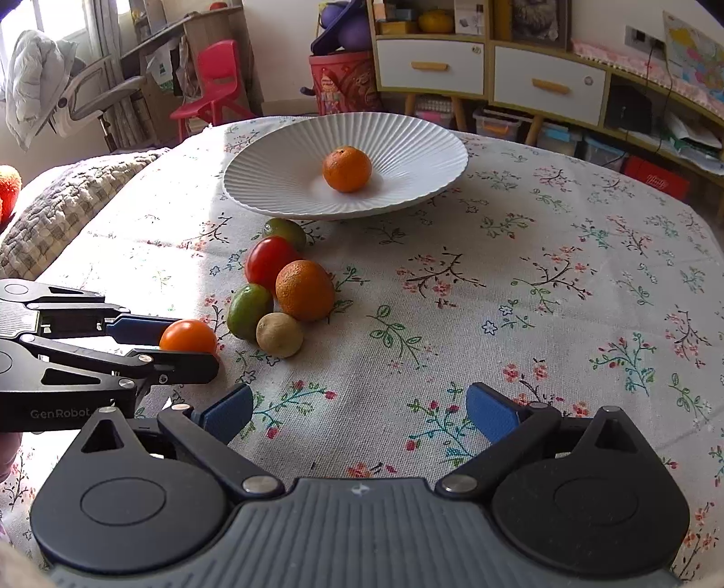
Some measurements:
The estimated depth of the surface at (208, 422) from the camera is nine centimetres.
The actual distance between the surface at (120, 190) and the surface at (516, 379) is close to fifty-five centimetres.
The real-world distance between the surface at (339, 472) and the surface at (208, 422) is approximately seven centimetres.
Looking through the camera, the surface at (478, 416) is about twelve centimetres away.
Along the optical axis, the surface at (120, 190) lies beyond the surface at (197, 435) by thirty-three centimetres.
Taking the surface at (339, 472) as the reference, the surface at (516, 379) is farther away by two centimetres.
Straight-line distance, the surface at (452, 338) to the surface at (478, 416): seven centimetres.
